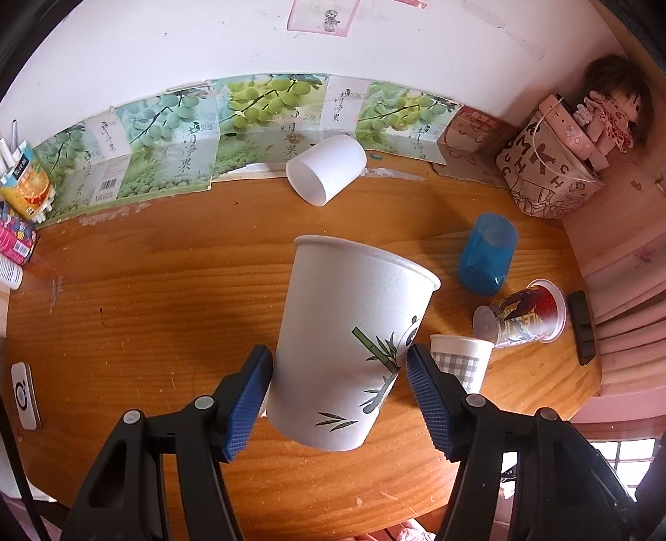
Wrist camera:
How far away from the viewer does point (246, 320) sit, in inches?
Roughly 10.0 inches.
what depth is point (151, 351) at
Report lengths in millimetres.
221 millimetres or so.
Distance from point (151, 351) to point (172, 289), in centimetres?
Somewhere around 7.2 centimetres.
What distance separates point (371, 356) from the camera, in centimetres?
The camera is 9.2 centimetres from point (371, 356).
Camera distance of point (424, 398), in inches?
Close to 3.5 inches.
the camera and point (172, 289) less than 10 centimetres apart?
no
